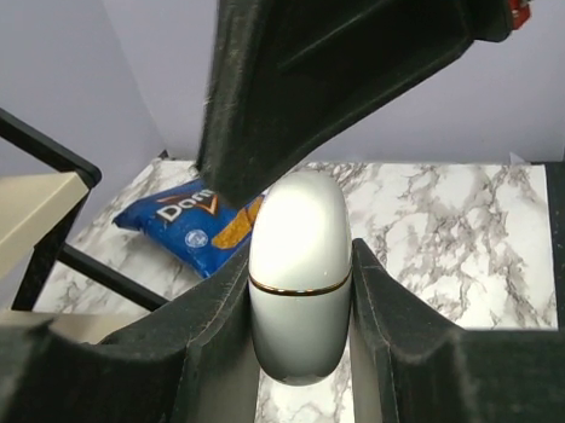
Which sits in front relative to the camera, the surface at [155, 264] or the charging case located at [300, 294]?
It's the charging case located at [300, 294].
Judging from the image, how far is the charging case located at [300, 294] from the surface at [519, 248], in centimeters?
About 53.2 centimeters apart.
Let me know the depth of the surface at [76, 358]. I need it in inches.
1.7 inches from the camera.
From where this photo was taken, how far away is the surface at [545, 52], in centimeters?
60.5 centimeters from the camera.
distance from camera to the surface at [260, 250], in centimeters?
Close to 10.4 centimeters.
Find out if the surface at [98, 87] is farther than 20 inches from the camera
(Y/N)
Y.
